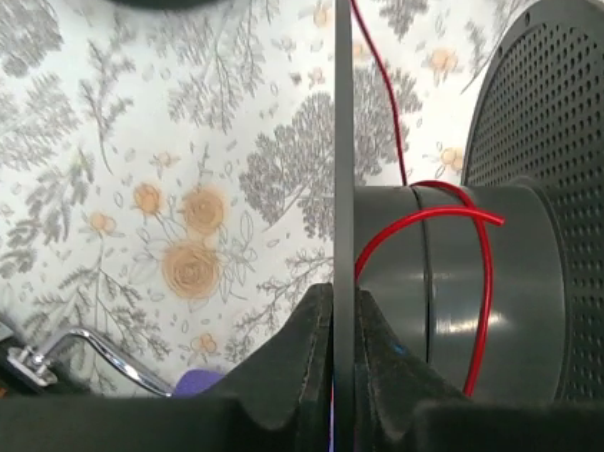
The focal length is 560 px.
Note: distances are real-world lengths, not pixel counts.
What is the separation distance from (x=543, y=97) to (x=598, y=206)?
0.170ft

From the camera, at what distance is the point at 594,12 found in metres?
0.136

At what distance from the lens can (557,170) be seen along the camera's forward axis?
0.516ft

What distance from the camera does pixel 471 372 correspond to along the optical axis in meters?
0.151

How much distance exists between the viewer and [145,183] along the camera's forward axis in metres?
0.385

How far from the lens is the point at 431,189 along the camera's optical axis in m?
0.180

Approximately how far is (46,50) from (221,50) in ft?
0.389

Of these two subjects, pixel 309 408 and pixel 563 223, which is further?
pixel 563 223

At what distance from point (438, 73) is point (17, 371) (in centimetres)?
32.9

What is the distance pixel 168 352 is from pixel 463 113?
0.254 metres

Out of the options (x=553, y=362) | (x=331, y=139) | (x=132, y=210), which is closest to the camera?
(x=553, y=362)

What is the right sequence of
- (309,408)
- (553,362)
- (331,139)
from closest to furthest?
1. (309,408)
2. (553,362)
3. (331,139)

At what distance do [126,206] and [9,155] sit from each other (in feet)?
0.292

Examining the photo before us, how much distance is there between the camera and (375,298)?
0.497ft

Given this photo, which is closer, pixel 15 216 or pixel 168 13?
pixel 168 13

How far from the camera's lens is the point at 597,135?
0.133 metres

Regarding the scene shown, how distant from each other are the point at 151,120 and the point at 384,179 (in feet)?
0.521

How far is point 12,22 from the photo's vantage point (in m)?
0.388

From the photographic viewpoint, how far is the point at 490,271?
0.153 meters

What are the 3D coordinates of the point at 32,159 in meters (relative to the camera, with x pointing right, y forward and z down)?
(-0.182, 0.395, -0.045)

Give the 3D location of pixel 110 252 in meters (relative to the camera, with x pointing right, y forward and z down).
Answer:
(-0.129, 0.393, 0.018)

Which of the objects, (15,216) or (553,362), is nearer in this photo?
(553,362)

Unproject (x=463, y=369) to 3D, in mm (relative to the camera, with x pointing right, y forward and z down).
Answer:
(45, 151, 40)
